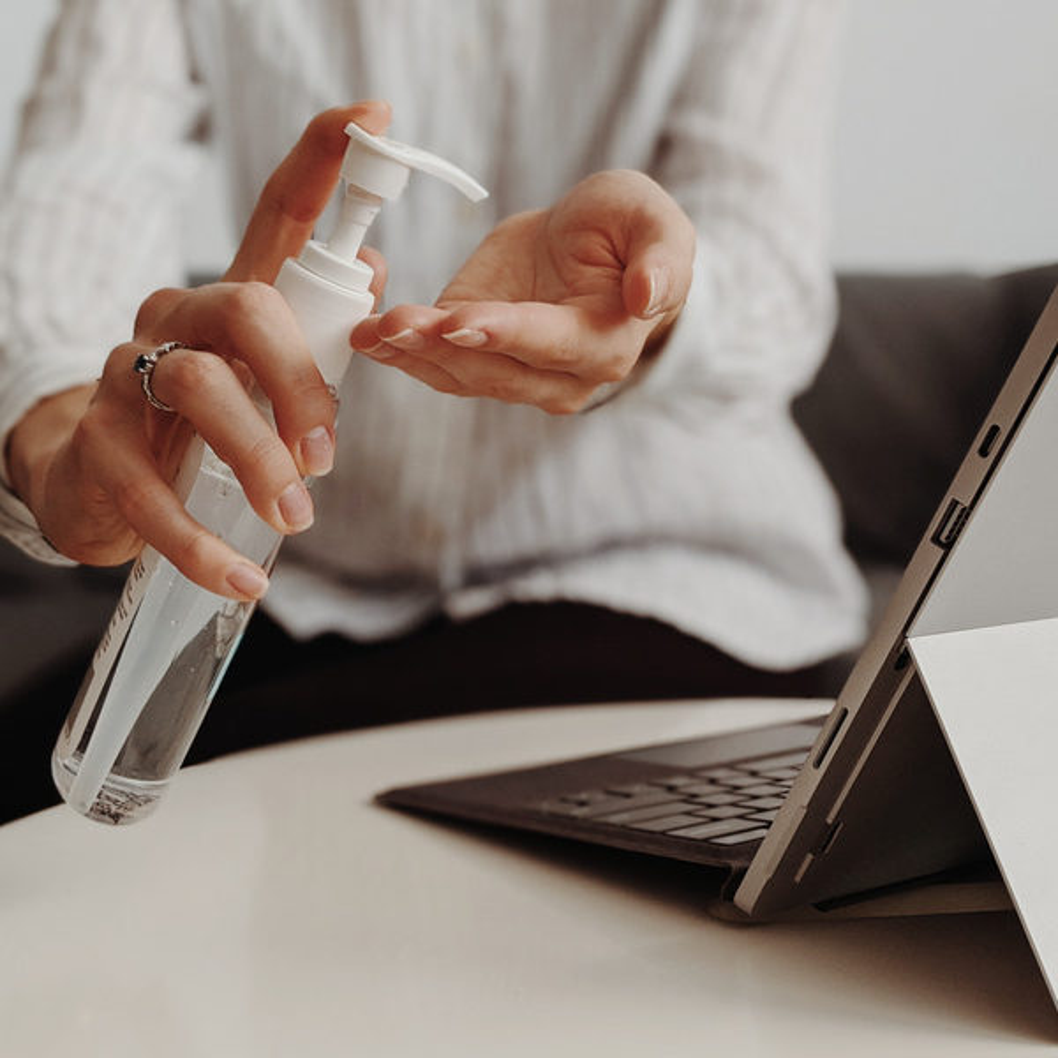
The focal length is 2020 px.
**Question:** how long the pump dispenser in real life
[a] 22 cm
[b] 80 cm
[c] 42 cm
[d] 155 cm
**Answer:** a

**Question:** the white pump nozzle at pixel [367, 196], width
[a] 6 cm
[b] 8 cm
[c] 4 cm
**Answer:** c

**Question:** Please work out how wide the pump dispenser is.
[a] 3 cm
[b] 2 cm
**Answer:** a

